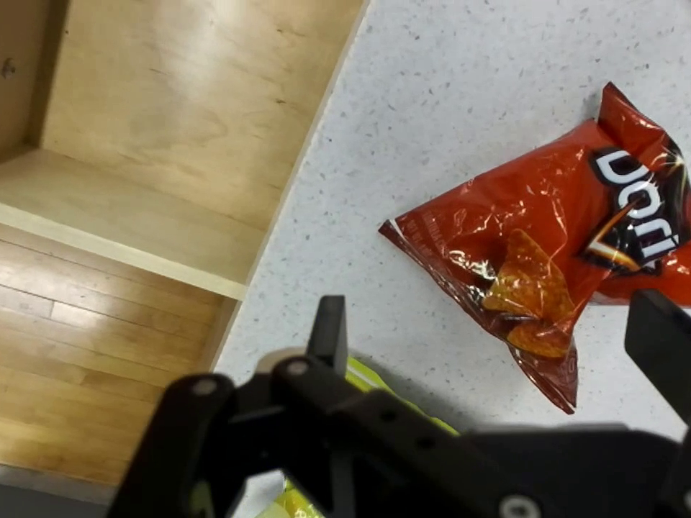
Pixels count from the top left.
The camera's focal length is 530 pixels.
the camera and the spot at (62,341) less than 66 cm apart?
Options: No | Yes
No
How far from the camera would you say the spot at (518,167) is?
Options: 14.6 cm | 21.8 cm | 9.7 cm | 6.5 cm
21.8 cm
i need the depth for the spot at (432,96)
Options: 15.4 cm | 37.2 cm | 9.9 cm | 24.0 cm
24.0 cm
